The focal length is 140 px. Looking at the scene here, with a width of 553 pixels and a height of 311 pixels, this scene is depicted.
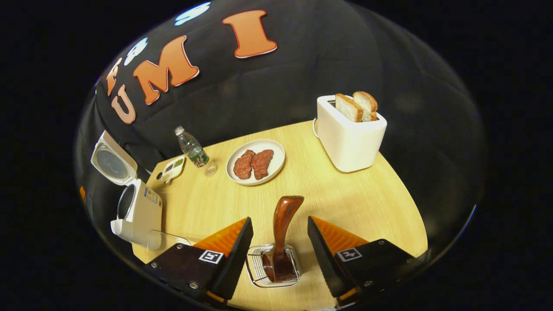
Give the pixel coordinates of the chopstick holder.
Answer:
(257, 271)

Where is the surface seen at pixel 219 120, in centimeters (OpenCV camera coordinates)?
(-27.4, -20.2, 59.3)

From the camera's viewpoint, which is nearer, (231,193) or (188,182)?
(231,193)

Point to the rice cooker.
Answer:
[136, 207]

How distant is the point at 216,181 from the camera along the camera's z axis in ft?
1.476

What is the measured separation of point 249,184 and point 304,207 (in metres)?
0.169

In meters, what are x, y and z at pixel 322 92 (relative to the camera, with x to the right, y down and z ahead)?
(0.206, -0.335, 0.534)

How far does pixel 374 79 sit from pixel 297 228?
78.0 cm

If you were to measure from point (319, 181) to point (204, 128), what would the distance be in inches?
23.37

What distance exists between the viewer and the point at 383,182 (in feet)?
0.936

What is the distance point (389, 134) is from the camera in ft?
1.775

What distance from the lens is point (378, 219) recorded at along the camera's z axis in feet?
0.721

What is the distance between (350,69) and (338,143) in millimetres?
472

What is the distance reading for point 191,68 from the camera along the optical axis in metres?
0.371

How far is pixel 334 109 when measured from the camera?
297mm

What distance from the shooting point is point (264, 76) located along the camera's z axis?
1.527ft

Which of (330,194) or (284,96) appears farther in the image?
(284,96)

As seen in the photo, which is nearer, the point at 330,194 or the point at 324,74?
the point at 330,194

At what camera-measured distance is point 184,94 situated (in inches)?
18.02

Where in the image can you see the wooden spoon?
[282,233]
